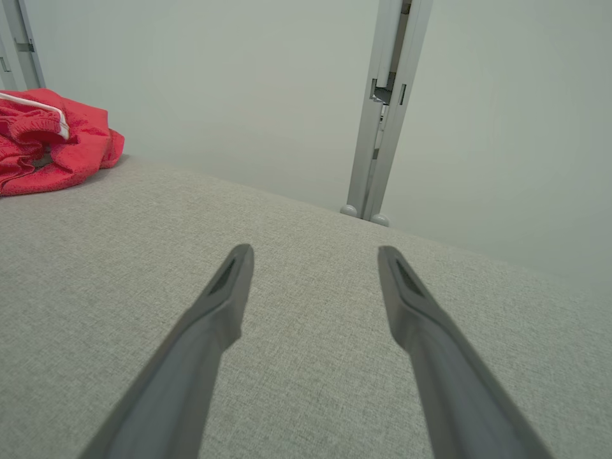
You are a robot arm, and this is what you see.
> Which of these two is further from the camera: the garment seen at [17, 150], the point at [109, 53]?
point at [109, 53]
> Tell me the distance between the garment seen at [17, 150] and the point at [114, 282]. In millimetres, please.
270
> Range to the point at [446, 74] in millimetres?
526
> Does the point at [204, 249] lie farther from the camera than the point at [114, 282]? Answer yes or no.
yes
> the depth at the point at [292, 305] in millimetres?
245
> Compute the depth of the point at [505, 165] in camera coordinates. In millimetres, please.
550
